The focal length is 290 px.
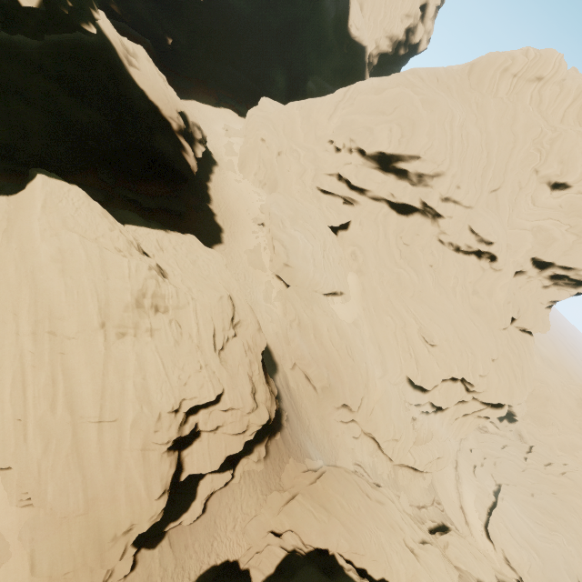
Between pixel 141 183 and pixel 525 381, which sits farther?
pixel 525 381

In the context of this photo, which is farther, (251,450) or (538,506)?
(538,506)

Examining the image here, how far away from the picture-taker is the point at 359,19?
67562 mm

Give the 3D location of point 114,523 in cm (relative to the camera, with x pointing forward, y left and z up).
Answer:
(1212, 737, -968)

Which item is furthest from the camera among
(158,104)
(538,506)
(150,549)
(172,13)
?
(172,13)

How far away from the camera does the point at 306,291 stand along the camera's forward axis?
32750 mm

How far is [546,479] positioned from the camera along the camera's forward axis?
4750 centimetres

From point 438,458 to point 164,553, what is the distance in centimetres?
3684

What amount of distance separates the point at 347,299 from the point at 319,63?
65849mm

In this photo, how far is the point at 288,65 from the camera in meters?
64.4

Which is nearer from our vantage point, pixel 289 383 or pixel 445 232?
pixel 289 383

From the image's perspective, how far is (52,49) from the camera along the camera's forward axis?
21359 mm

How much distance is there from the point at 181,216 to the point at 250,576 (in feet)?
94.7

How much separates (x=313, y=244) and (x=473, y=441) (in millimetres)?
52984

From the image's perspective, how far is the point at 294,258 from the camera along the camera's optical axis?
3175 cm

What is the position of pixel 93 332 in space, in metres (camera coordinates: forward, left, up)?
(12.49, 8.49, -1.78)

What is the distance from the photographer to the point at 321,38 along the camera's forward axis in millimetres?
64750

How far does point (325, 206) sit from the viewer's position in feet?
128

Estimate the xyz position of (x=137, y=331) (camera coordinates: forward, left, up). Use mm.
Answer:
(14039, 7392, -1952)

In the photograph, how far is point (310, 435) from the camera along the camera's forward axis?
28562 mm

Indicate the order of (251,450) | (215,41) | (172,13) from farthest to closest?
(215,41)
(172,13)
(251,450)

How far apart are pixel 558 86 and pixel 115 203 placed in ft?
173

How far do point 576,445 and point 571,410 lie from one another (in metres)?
9.09
